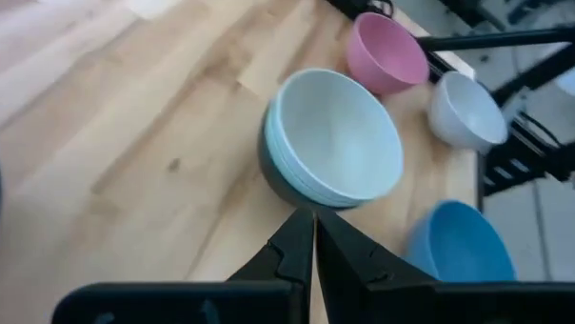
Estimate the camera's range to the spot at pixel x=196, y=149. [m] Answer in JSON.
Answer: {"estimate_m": 0.350}
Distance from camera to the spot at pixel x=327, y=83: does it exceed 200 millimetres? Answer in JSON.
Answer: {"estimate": true}
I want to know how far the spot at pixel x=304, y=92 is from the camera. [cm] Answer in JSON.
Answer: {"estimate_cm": 33.5}
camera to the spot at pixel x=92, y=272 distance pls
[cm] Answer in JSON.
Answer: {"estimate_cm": 25.7}
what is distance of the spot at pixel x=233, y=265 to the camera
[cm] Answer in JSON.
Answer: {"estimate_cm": 31.2}
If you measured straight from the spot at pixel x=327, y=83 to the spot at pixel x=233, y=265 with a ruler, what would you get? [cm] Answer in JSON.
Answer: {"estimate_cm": 21.9}
